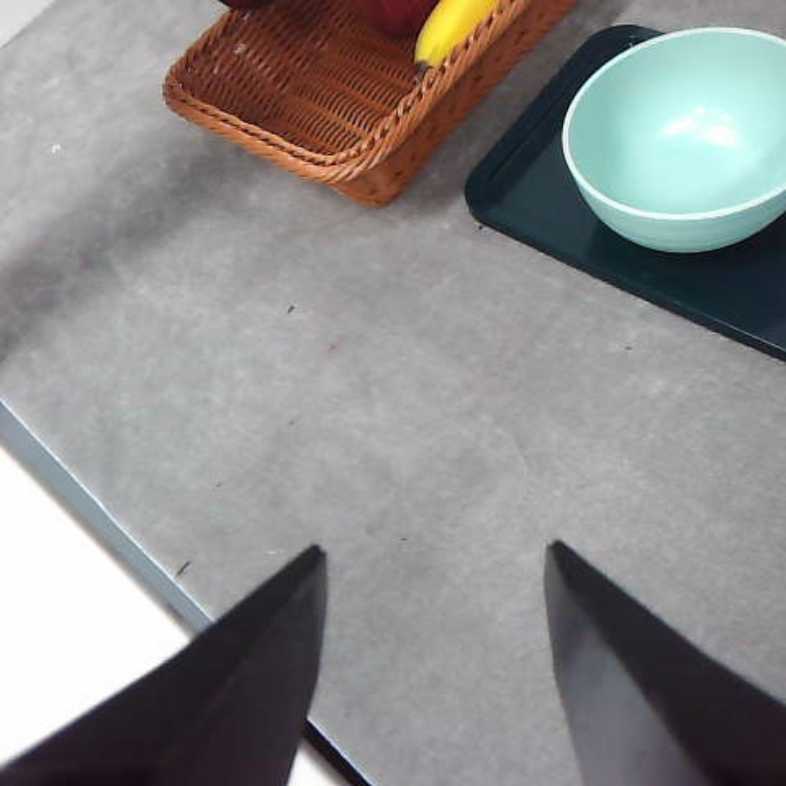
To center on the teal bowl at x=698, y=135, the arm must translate right.
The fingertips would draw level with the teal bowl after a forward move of thirty-one centimetres.
